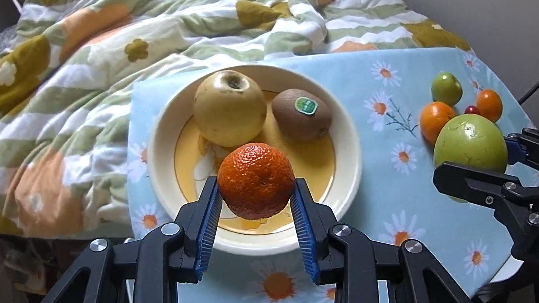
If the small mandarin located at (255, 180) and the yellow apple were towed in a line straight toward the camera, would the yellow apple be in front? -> No
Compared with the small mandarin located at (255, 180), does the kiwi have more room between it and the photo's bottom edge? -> Yes
